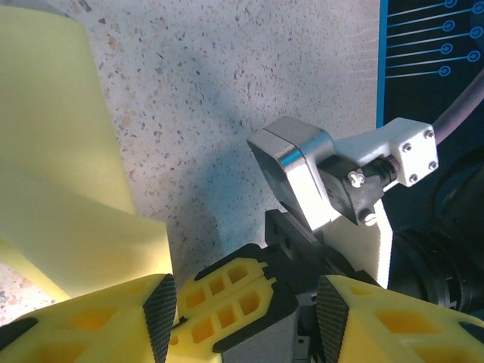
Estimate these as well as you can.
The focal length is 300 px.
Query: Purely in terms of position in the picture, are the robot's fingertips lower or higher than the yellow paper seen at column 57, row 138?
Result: Lower.
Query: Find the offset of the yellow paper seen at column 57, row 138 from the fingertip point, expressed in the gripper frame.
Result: Left by 73 mm / up by 37 mm / forward by 39 mm.
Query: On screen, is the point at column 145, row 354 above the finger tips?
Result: No.
